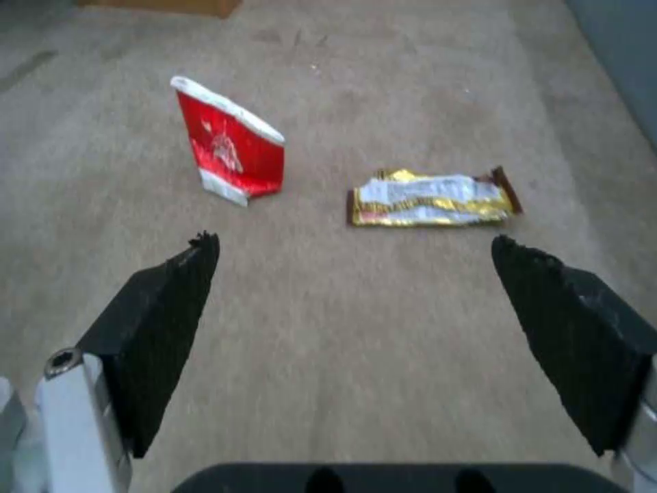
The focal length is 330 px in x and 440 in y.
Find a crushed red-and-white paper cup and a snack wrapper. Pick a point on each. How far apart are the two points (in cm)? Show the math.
Crushed red-and-white paper cup: pixel (238, 149), depth ≈ 40.1 cm
Snack wrapper: pixel (400, 197), depth ≈ 41.3 cm
Difference across the image ≈ 20.2 cm
Depth difference = 41.3 - 40.1 = 1.2 cm
Total distance = sqrt(difference across the image^2 + depth difference^2) = sqrt(20.2^2 + 1.2^2) = 20.2 cm
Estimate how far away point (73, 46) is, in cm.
69.5
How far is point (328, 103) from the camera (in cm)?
56.3
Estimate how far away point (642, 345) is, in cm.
7.1
